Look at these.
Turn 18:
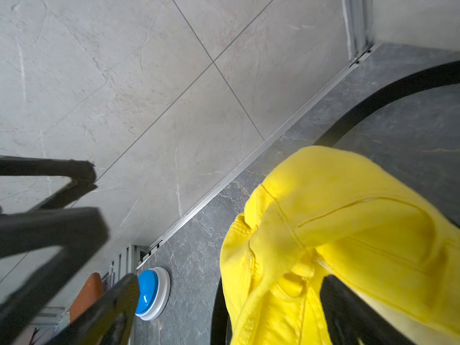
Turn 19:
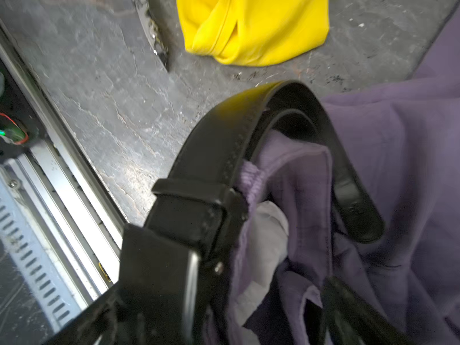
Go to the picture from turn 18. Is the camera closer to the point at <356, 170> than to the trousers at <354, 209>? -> No
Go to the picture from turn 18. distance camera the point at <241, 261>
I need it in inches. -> 7.8 inches
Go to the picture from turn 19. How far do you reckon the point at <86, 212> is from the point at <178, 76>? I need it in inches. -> 8.1 inches
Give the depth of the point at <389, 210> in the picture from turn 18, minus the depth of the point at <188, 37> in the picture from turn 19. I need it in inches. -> -4.2 inches
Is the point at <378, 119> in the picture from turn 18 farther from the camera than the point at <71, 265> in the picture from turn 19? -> Yes
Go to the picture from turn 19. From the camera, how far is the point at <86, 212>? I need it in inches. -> 10.0 inches
